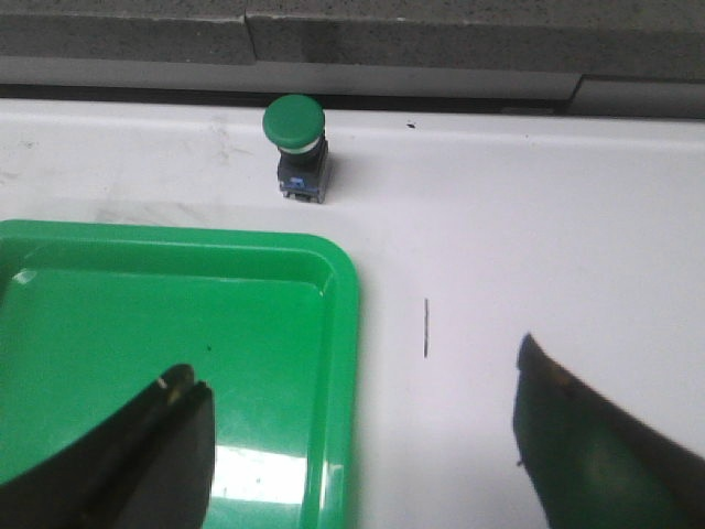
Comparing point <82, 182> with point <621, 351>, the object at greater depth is point <82, 182>.
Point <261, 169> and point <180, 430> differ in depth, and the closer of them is point <180, 430>.
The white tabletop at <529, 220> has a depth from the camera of 383 mm.
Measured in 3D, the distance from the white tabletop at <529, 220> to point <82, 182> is 325 mm.
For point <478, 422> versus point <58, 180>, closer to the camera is point <478, 422>.
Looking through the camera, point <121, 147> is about 414 mm away.
